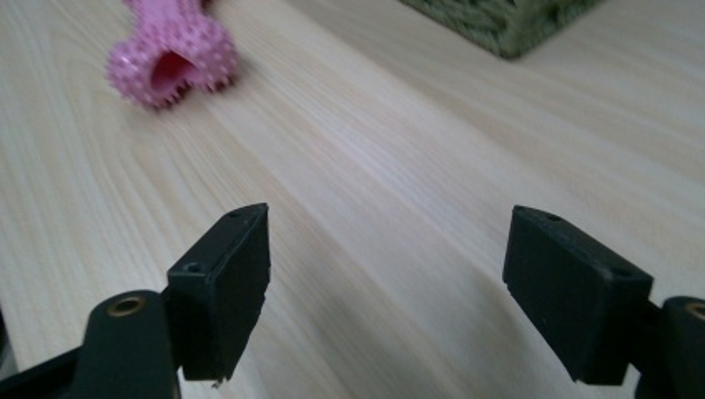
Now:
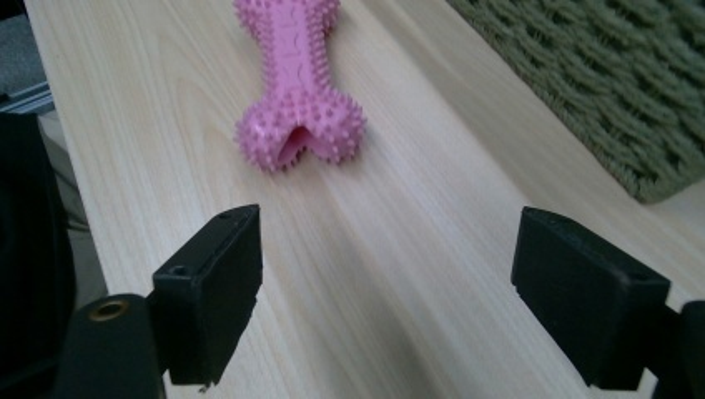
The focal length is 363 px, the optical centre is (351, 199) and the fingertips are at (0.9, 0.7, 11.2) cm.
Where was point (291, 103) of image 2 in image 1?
[156, 32]
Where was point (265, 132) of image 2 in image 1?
[129, 57]
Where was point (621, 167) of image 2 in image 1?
[481, 32]
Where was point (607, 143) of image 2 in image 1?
[462, 13]
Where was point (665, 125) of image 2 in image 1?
out of view
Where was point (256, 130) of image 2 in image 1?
[122, 59]
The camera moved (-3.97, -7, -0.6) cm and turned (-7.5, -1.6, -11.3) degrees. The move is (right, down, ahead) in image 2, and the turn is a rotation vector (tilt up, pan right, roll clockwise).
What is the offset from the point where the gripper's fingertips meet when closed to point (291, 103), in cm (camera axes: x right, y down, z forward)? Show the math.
Match in image 1: (156, 32)
Lens distortion: small
Without the rotation = (156, 32) rotated by (7.5, 1.6, 11.3) degrees = (197, -64)
Parallax in y = -64 - 103 = -167 px
Pixels from centre = -64 - 199 = -263 px
Depth = (focal length * move down - pixels from centre * move ahead) / parallax = (363 * (-7) - (-263) * (-0.6)) / (-167) = (-2541 - 157.8) / (-167) = -2698.8 / (-167) = 16.2 cm
Right of the camera = (x - centre x) * depth / focal length = (291 - 351) * 16.2 / 363 = -2.7 cm
Down from the camera = (y - centre y) * depth / focal length = (103 - 199) * 16.2 / 363 = -4.3 cm
From the fingertips = (right, down, depth) - fingertips = (-2.7, -4.3, 16.2) - (0.9, 0.7, 11.2) = (-3.6, -5.0, 5.0) cm
Between the fingers? no
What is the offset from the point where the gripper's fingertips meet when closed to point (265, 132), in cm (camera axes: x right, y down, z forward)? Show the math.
Match in image 1: (129, 57)
Lens distortion: small
Without the rotation = (129, 57) rotated by (7.5, 1.6, 11.3) degrees = (166, -41)
Parallax in y = -41 - 132 = -173 px
Pixels from centre = -41 - 199 = -240 px
Depth = (focal length * move down - pixels from centre * move ahead) / parallax = (363 * (-7) - (-240) * (-0.6)) / (-173) = (-2541 - 144) / (-173) = -2685 / (-173) = 15.5 cm
Right of the camera = (x - centre x) * depth / focal length = (265 - 351) * 15.5 / 363 = -3.7 cm
Down from the camera = (y - centre y) * depth / focal length = (132 - 199) * 15.5 / 363 = -2.9 cm
From the fingertips = (right, down, depth) - fingertips = (-3.7, -2.9, 15.5) - (0.9, 0.7, 11.2) = (-4.6, -3.6, 4.3) cm
Between the fingers? no
